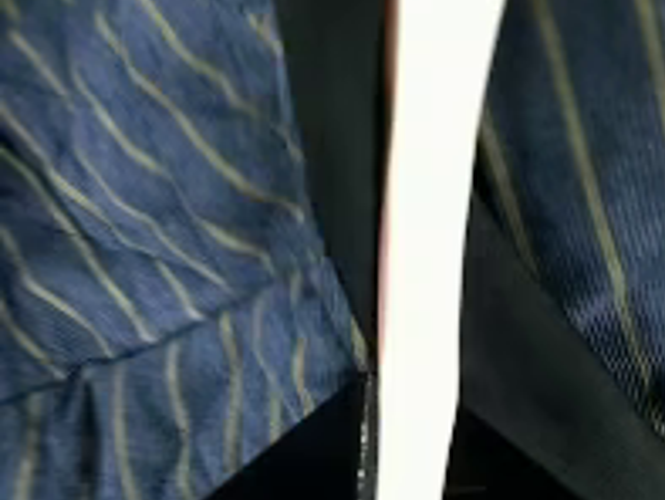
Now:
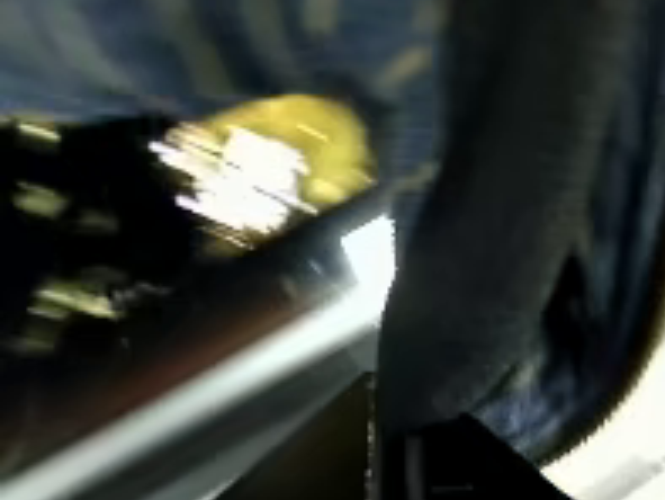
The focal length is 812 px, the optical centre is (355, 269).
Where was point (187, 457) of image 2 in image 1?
out of view
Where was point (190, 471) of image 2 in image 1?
out of view
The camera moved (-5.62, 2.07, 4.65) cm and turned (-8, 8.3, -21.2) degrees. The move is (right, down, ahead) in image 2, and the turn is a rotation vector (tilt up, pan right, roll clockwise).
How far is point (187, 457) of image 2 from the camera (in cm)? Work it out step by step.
In image 1: out of view, so can't triangulate
Depth ≈ 30.0 cm
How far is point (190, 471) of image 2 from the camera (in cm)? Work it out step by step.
In image 1: out of view, so can't triangulate
Depth ≈ 30.1 cm
